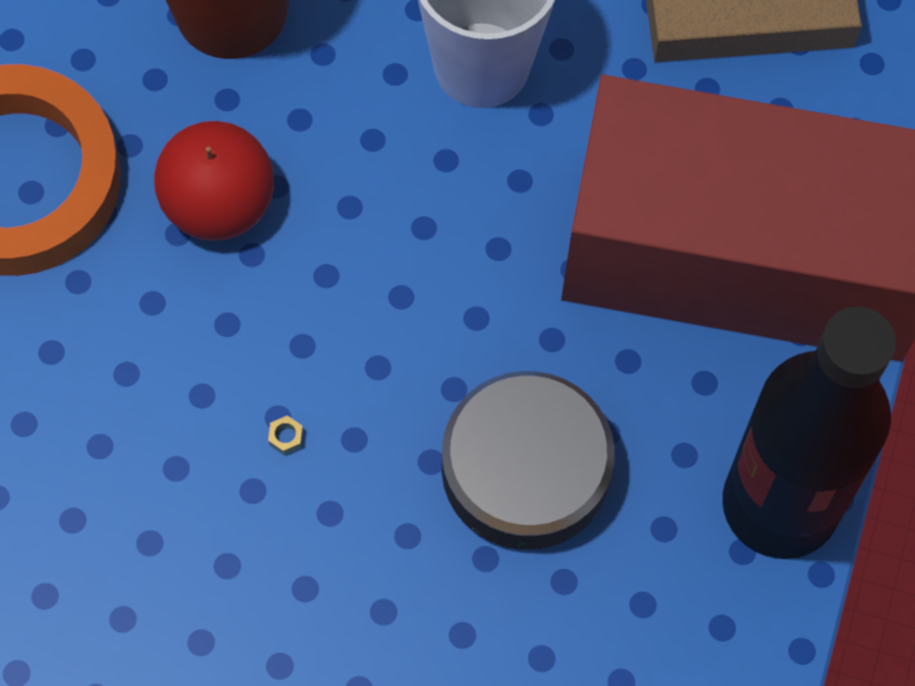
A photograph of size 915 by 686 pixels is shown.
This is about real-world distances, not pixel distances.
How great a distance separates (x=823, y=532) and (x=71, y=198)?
1.363 ft

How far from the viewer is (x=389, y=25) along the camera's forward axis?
1328mm

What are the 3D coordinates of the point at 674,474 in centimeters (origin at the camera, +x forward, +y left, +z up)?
(124.2, -10.9, -6.7)

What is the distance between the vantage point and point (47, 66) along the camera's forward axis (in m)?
1.32

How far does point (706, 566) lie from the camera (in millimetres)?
1225

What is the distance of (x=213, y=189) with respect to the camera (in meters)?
1.23

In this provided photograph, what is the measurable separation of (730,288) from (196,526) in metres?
0.29

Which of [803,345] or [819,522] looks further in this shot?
[803,345]

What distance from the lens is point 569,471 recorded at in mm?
1205

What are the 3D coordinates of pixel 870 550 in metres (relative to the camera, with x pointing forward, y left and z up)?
(2.068, -0.347, -0.174)

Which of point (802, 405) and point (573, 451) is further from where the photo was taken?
point (573, 451)

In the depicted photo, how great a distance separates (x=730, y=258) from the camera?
1184 mm

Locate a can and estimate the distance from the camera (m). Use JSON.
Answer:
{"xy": [527, 460], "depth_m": 1.206}

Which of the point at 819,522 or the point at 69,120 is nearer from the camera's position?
the point at 819,522

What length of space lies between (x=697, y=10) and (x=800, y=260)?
0.18 metres

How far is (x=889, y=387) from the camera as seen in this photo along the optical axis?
1260 millimetres

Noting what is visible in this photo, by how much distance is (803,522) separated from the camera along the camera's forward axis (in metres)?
1.17

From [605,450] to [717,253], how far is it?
0.11 metres
